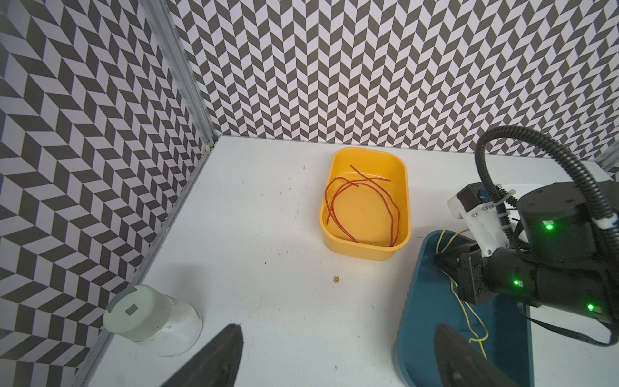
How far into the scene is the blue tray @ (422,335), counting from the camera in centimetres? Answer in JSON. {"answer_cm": 36}
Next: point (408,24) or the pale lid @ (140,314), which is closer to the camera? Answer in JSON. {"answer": "pale lid @ (140,314)"}
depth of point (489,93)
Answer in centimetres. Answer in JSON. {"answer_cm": 55}
